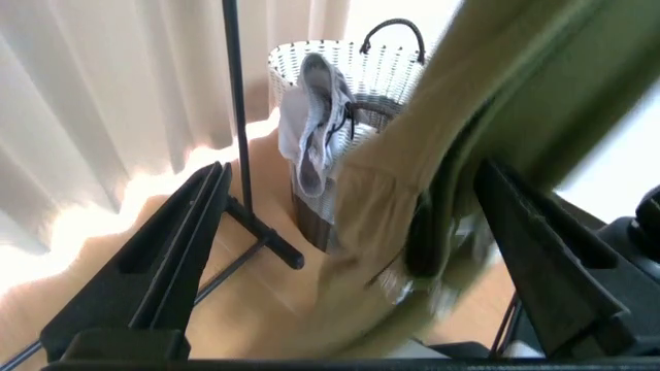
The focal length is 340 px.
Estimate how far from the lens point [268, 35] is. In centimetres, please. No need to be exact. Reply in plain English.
Looks like 97 cm.

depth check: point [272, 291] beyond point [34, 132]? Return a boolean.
True

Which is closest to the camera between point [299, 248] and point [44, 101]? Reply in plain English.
Point [44, 101] sits closer.

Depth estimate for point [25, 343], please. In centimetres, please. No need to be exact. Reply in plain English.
69 cm.

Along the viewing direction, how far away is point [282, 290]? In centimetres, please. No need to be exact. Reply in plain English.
85 cm from the camera.

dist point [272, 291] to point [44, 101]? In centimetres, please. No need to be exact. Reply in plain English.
Around 62 cm, point to point.

